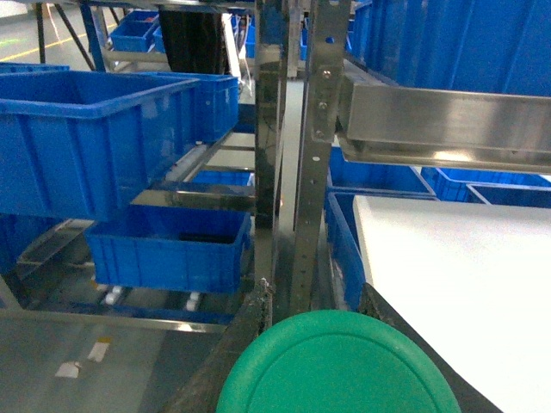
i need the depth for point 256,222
696 mm
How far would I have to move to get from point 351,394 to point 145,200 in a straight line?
671 mm
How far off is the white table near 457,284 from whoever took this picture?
430 mm
